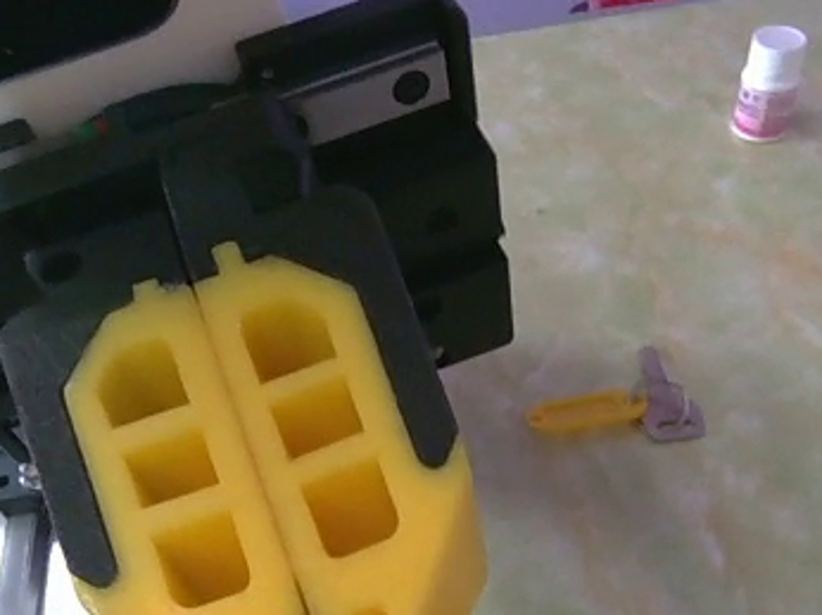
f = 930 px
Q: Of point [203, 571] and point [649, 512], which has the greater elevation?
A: point [203, 571]
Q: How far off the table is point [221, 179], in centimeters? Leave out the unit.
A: 21.8
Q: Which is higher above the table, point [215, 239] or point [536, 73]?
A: point [215, 239]
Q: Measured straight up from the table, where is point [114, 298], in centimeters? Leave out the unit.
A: 21.0
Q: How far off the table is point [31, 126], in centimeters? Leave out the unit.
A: 21.8
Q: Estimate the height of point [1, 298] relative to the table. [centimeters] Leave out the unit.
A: 20.3
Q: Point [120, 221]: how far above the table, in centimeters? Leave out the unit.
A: 21.1
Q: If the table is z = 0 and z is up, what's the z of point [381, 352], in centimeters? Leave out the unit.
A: 20.7
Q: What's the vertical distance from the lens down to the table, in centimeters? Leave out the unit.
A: 28.9
